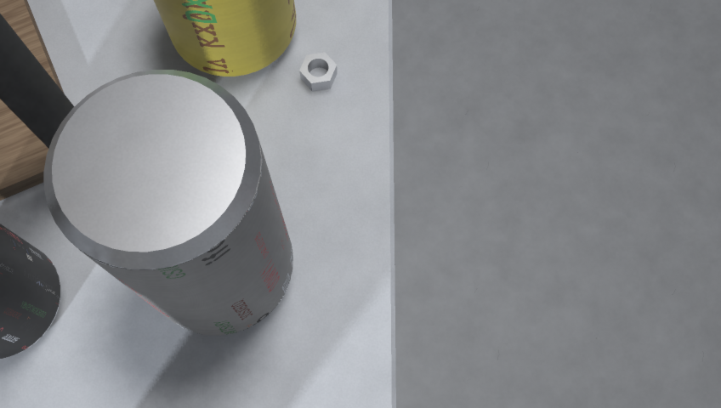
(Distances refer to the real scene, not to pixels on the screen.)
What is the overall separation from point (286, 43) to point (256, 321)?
0.138 m

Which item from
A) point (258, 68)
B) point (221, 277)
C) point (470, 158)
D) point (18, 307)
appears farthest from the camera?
point (470, 158)

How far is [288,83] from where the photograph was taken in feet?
1.205

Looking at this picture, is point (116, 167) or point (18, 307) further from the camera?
point (18, 307)

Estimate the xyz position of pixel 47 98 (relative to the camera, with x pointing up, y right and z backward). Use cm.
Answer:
(4.1, -12.0, -28.3)

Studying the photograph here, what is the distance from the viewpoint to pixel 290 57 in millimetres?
372

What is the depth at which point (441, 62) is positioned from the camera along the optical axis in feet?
4.686

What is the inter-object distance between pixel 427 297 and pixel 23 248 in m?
1.016

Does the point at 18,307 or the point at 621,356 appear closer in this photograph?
the point at 18,307

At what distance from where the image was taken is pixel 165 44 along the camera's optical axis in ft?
1.230

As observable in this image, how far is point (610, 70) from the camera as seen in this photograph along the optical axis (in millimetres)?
1422

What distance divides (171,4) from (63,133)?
109mm

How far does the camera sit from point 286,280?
318 millimetres

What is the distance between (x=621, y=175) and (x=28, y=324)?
1216mm

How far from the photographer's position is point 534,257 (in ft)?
4.253

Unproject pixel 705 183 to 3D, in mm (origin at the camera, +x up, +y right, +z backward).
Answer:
(38, 629, -1343)

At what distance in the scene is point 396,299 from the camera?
127.1 centimetres

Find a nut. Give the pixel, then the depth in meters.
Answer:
(315, 63), 0.366 meters
